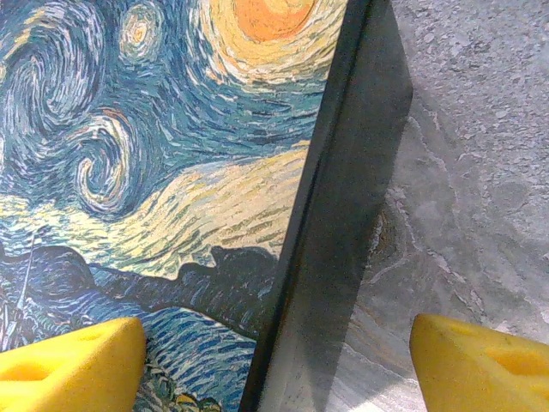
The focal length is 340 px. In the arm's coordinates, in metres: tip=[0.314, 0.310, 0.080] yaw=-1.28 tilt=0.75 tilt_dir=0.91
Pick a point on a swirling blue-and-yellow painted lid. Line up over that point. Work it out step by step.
Swirling blue-and-yellow painted lid: pixel (154, 154)
Where the gripper would land: (279, 333)
Offset right in the picture ~ -0.025 m
Offset up in the picture ~ 0.049 m
Picture right, in the arm's axes = (cos(yaw), sin(yaw)) = (cos(-1.28), sin(-1.28)) = (0.287, -0.958)
Picture up, in the arm's axes = (-sin(yaw), cos(yaw)) = (0.958, 0.287)
Move = offset right * picture right + offset up * picture up = -0.025 * (0.287, -0.958) + 0.049 * (0.958, 0.287) = (0.040, 0.038) m
Goal = tip + move = (0.314, 0.310) + (0.040, 0.038) = (0.354, 0.348) m
Distance to move = sqrt(0.040**2 + 0.038**2) = 0.055 m
Already lined up (within 0.02 m)? 0.055 >= 0.02, so no
